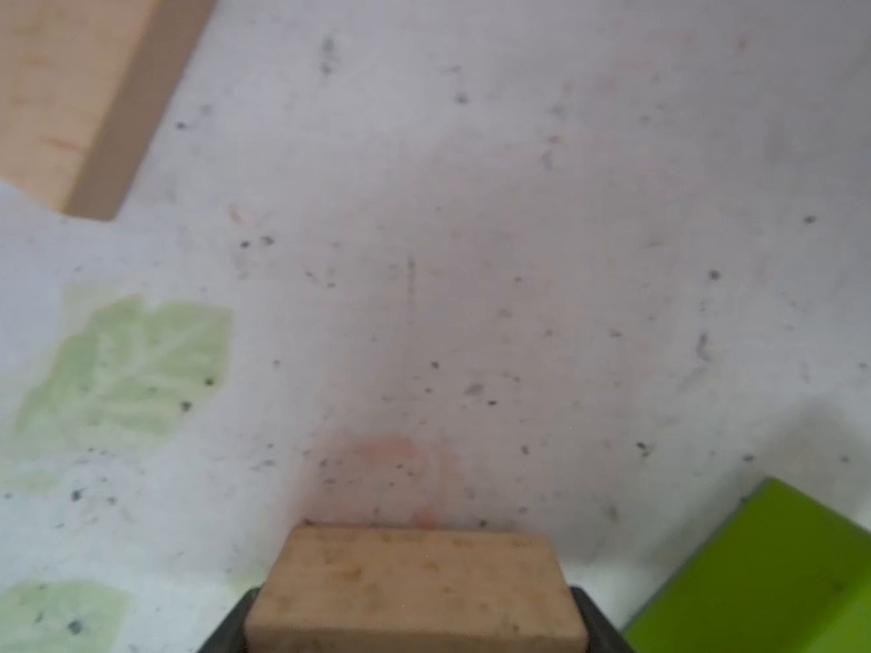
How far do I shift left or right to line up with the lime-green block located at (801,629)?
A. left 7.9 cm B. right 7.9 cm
B.
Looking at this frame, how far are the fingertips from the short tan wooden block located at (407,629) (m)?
0.019 m
